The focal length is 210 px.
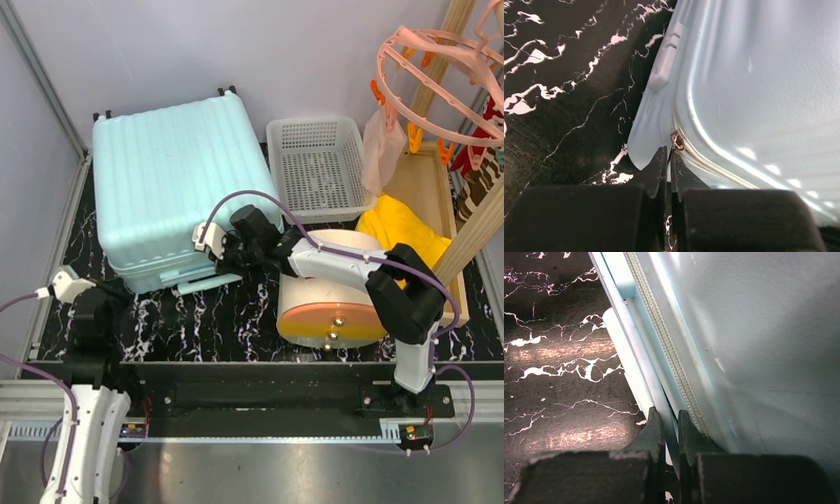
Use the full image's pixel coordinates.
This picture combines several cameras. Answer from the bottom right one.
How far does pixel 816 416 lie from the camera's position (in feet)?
0.226

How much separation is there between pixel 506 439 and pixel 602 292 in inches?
7.29

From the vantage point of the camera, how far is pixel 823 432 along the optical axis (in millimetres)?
68

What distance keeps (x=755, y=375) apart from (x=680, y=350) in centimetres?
4.7

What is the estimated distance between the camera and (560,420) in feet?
0.711

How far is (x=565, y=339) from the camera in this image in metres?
0.222

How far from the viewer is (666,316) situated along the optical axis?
118 millimetres

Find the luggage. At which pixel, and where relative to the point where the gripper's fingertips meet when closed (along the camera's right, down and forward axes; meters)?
[750,346], offset (0.033, -0.033, -0.066)

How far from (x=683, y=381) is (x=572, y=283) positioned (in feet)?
0.629

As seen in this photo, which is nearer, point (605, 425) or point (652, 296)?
point (652, 296)

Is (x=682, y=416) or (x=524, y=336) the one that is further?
(x=524, y=336)

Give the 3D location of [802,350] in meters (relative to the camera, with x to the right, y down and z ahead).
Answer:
(0.043, -0.010, 0.067)

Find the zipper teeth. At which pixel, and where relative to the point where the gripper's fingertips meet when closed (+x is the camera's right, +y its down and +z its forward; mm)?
(669, 356), offset (-1, -33, -25)

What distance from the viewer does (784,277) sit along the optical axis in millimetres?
65

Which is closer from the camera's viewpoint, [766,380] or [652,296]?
[766,380]

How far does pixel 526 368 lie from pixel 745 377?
0.735ft

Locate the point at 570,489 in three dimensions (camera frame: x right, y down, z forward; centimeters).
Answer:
(-1.5, 1.6, 2.9)

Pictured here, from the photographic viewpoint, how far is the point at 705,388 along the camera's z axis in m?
0.110

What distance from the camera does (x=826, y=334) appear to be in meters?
0.061
